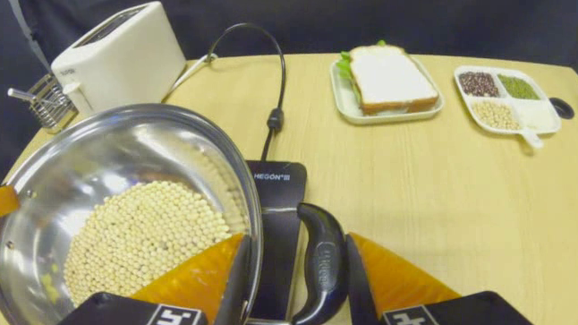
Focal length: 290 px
Q1. Say whether the spot at [254, 13] is located less than 100 cm from the camera that shot this.
1) No 2) Yes
A1. 2) Yes

Q2. how far past the spot at [148, 118] is the spot at [272, 31], depth-wise
1) 19 cm 2) 32 cm 3) 53 cm
A2. 2) 32 cm

Q3. Given 10 cm, is the spot at [71, 143] nearer the camera than that?
1) Yes 2) No
A3. 2) No

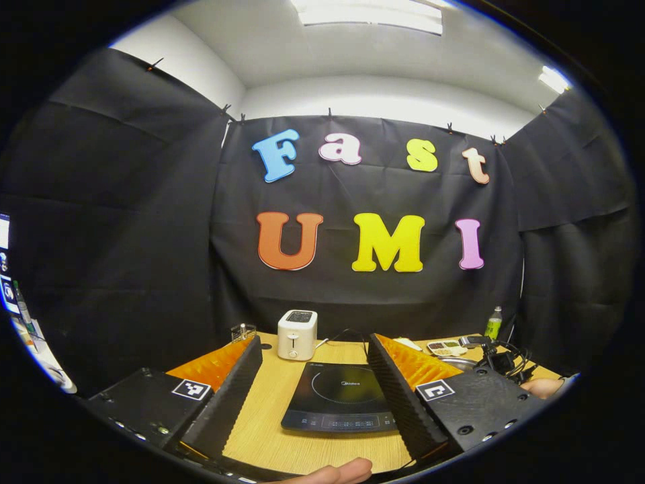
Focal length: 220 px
Q4. Say whether the spot at [265, 146] is located less than 200 cm from the camera that shot this.
1) No 2) Yes
A4. 2) Yes

Q5. how far past the spot at [173, 344] is the spot at [203, 180], depth-wise
1) 14 cm 2) 25 cm 3) 45 cm
A5. 2) 25 cm

Q6. Given 190 cm, is the spot at [337, 115] nearer the camera than that?
1) No 2) Yes
A6. 2) Yes

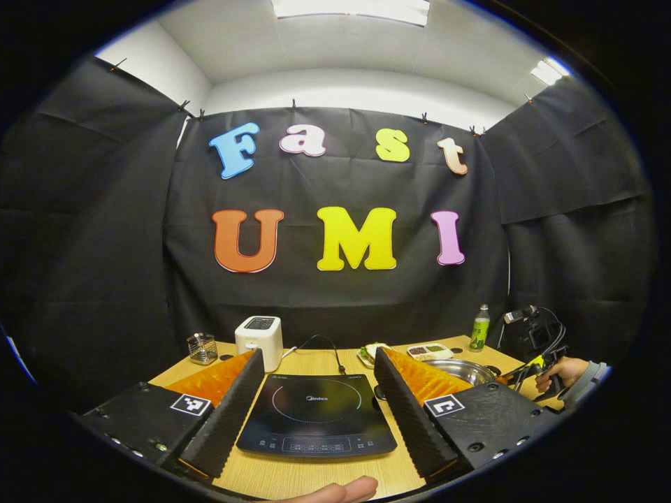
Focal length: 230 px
Q7. Say whether the spot at [481, 191] is located less than 200 cm from the camera that shot this.
1) Yes 2) No
A7. 1) Yes

Q8. how far past the spot at [216, 224] is the spot at [207, 103], depth-wise
1) 58 cm 2) 30 cm 3) 16 cm 4) 113 cm
A8. 2) 30 cm

Q9. Given 40 cm, is the spot at [430, 256] nearer the camera than that?
1) No 2) Yes
A9. 1) No

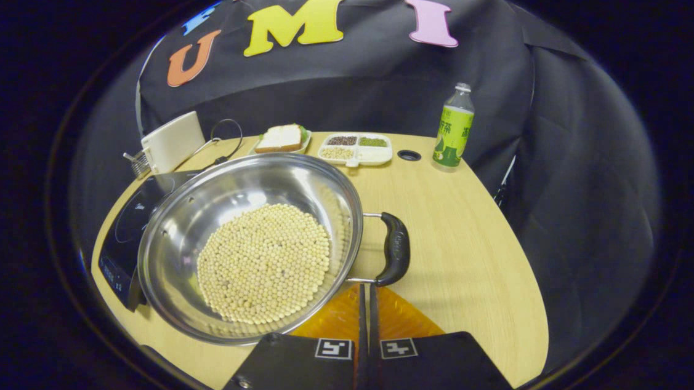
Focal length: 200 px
Q10. Say whether the spot at [528, 165] is located less than 120 cm from the camera that shot this.
1) No 2) Yes
A10. 2) Yes

Q11. how far past the spot at [510, 127] is the spot at [491, 170], depth-wise
1) 4 cm 2) 16 cm 3) 8 cm
A11. 2) 16 cm

Q12. Given 100 cm, is the spot at [385, 91] nearer the camera than that?
1) Yes 2) No
A12. 1) Yes

